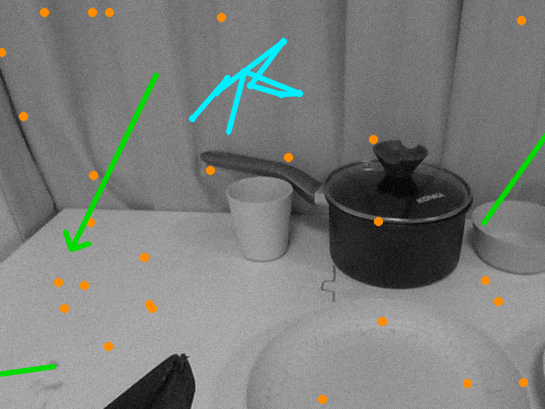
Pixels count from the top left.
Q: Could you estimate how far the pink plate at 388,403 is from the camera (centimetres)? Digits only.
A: 43.2
